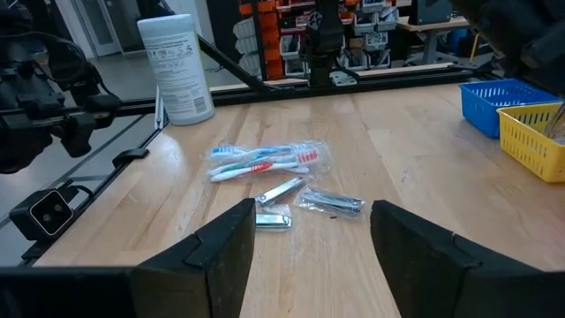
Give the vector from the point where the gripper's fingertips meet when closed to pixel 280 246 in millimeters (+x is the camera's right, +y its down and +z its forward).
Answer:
(-15, 69, 183)

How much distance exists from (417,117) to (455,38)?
12.007 feet

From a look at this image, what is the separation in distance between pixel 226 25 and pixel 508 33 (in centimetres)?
362.8

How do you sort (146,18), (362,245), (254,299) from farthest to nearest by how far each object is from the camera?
(146,18)
(362,245)
(254,299)

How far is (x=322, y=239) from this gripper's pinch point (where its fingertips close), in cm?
19.8

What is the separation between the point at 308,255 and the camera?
278 millimetres

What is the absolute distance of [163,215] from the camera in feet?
1.168

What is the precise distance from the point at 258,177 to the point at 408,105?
35.3cm

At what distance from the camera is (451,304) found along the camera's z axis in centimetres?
6.2

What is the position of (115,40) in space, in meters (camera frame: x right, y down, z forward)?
(-2.969, -2.113, 4.970)

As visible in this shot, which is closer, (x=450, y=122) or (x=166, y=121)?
(x=450, y=122)

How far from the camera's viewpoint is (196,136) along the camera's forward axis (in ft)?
1.817

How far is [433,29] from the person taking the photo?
1949mm

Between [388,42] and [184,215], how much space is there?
6.880 ft

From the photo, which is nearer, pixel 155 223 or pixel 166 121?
pixel 155 223

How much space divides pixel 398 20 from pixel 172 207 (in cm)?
221.3

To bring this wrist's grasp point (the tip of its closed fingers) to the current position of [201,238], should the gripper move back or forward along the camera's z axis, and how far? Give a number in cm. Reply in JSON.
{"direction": "back", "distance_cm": 3.8}

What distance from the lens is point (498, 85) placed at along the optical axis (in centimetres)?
47.9

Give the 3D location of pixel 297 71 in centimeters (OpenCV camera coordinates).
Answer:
(10.6, -68.5, 221.0)

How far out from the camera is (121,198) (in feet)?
1.310

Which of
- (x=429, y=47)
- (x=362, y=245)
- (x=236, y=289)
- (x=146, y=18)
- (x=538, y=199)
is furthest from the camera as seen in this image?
(x=429, y=47)

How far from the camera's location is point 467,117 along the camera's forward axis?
18.77 inches

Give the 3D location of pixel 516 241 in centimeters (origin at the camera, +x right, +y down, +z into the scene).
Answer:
(21.7, 7.6, 26.4)

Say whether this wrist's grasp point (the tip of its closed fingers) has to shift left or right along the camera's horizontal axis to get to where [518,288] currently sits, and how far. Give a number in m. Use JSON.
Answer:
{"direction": "right", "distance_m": 0.028}

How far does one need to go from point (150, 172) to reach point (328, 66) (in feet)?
1.464

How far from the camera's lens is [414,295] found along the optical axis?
0.076 metres

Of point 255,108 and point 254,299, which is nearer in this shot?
point 254,299
